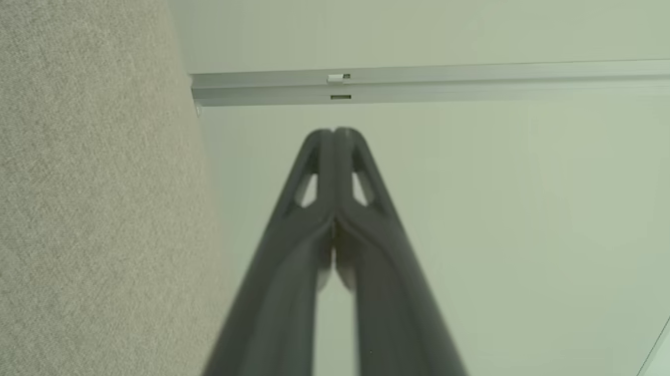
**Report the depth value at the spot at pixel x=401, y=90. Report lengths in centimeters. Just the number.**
73.9

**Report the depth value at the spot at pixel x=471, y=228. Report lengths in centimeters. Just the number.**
91.5

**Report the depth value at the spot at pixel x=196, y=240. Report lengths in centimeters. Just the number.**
39.3

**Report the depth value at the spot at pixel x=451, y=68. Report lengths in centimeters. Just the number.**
71.0

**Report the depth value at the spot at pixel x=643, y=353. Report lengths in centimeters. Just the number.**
112.6

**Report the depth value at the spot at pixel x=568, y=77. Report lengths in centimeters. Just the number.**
69.6

